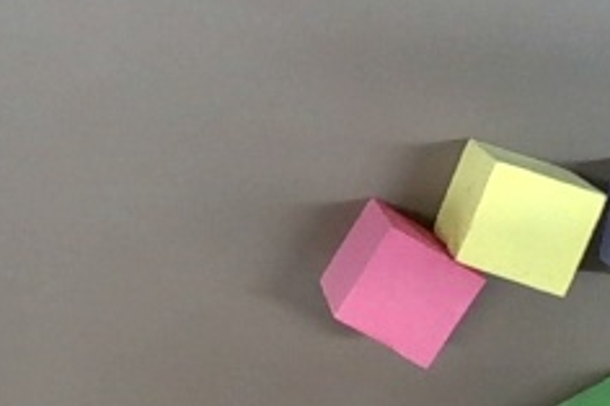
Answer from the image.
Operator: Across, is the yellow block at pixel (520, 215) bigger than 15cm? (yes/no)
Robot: no
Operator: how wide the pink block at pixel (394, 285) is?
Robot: approx. 7.4cm
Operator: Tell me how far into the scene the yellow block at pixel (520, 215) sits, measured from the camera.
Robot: approx. 52.8cm
